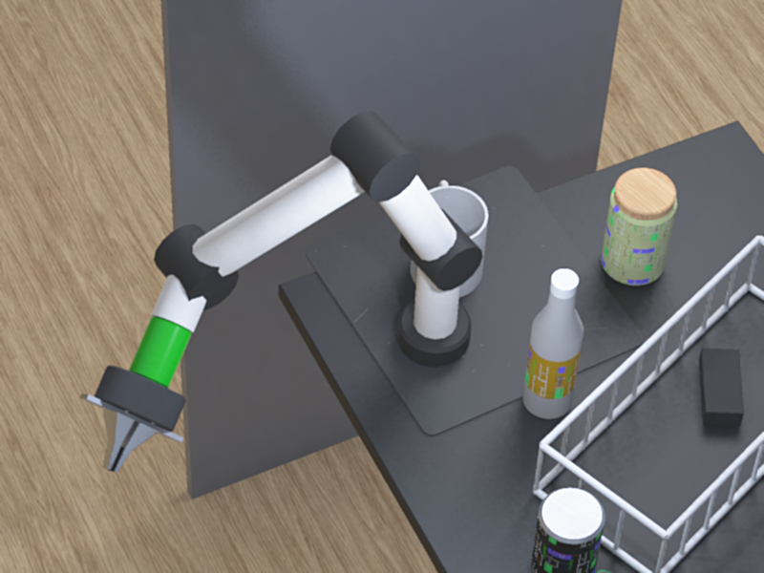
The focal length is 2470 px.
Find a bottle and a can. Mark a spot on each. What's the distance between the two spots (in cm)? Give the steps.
Bottle: pixel (554, 350), depth ≈ 284.7 cm
Can: pixel (567, 533), depth ≈ 272.7 cm
Difference across the image ≈ 19.8 cm
Depth difference = 284.7 - 272.7 = 12.0 cm
Total distance = sqrt(difference across the image^2 + depth difference^2) = sqrt(19.8^2 + 12.0^2) = 23.2 cm
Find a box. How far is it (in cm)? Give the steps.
Location: (721, 387)
Edge pixels: (700, 388), (741, 385)
Size in the image = sqrt((741 - 700)^2 + (388 - 385)^2) = 41 px
Actual size ≈ 5.0 cm
Depth = focal length * actual size / size in the image = 2470 * 5.0 / 41 = 301.2 cm
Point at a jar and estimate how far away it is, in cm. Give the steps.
Location: (639, 226)
Edge pixels: (607, 220), (671, 232)
Size in the image = sqrt((671 - 607)^2 + (232 - 220)^2) = 65 px
Actual size ≈ 7.9 cm
Depth = focal length * actual size / size in the image = 2470 * 7.9 / 65 = 300.2 cm
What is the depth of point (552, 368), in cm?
287.3
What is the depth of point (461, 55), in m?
3.421
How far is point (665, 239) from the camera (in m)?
3.026
